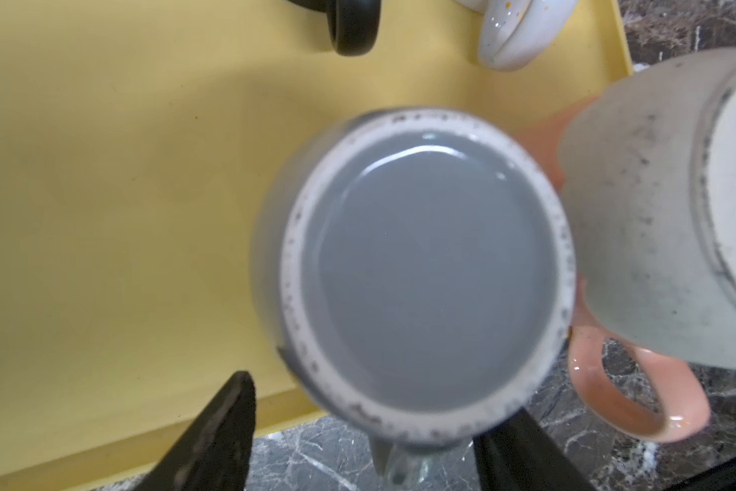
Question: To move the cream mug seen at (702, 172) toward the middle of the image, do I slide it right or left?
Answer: left

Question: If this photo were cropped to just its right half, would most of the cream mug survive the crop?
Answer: yes

